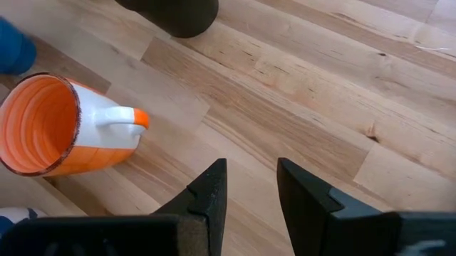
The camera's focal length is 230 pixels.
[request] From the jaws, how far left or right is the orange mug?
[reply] 0.191 meters left
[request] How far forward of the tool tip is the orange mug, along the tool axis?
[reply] about 0.124 meters
